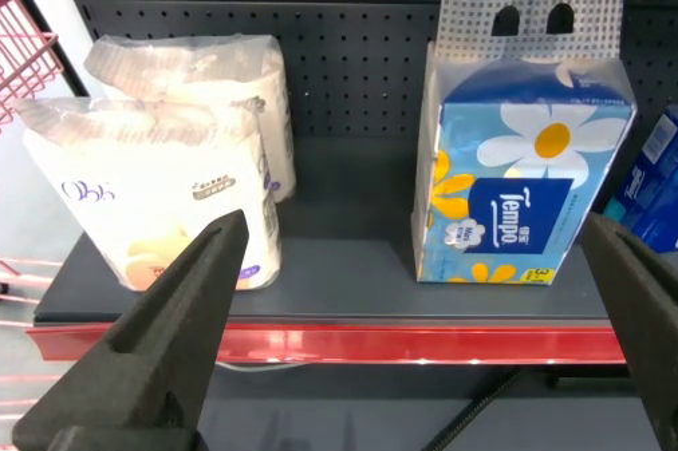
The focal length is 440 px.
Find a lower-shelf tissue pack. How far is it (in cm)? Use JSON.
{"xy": [153, 166], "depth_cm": 31.3}
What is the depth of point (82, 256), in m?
0.445
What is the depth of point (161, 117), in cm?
34.6
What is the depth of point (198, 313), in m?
0.094
